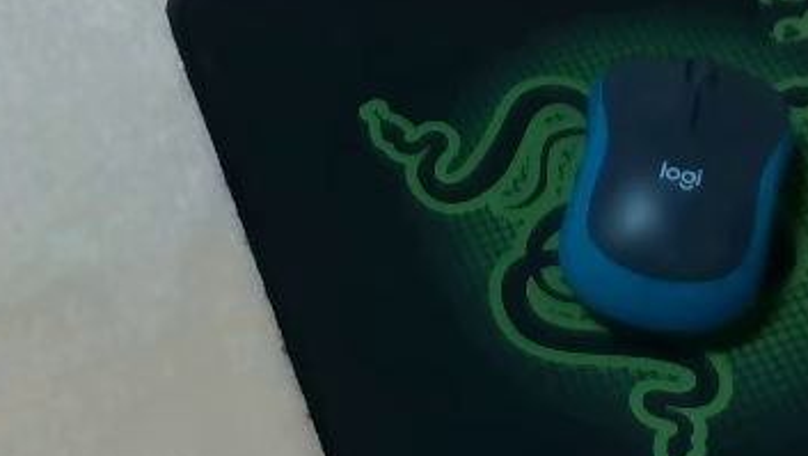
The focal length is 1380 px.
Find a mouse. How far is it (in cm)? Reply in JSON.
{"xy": [671, 205], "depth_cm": 36.7}
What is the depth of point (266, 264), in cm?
40.4
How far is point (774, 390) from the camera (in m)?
0.377
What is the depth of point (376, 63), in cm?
43.9
